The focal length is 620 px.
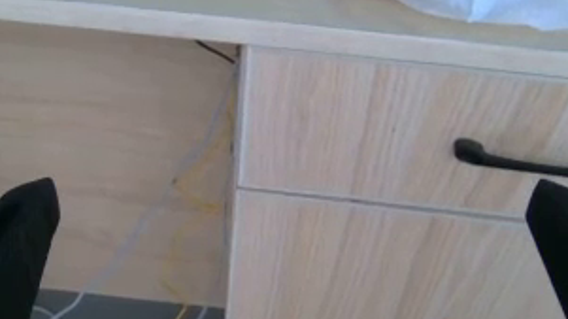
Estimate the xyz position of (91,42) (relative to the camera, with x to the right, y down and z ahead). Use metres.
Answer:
(-0.286, -0.170, 0.919)

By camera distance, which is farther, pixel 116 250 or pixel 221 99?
pixel 116 250

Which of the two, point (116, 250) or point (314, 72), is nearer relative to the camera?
point (314, 72)

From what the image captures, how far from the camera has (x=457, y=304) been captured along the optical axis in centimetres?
56.1

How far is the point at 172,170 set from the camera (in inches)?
41.61

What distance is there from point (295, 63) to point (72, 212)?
837 mm

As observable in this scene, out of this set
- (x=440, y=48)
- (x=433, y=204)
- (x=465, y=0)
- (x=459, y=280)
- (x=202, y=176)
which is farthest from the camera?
(x=202, y=176)

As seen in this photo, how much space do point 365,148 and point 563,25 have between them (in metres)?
0.15

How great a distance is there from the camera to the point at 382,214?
19.53 inches

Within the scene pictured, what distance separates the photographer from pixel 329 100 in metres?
0.43

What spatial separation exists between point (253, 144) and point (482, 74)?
0.530 feet

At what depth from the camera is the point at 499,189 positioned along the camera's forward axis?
0.48 m

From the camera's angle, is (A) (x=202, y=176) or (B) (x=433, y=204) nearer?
(B) (x=433, y=204)

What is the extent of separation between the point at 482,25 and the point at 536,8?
0.119 ft

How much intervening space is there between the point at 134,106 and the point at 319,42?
2.068 ft

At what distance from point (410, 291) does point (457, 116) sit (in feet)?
0.61

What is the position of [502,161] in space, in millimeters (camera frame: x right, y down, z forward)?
(151, 3, 444)

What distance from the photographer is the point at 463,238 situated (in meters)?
0.51

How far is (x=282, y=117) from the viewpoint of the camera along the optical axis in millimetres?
441

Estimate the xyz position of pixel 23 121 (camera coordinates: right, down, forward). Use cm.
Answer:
(-43.2, -6.1, 100.9)

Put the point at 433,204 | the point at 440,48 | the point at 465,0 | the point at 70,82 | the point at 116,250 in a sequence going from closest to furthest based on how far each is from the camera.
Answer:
the point at 465,0, the point at 440,48, the point at 433,204, the point at 70,82, the point at 116,250

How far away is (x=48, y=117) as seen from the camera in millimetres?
1002

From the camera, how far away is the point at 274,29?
405 mm
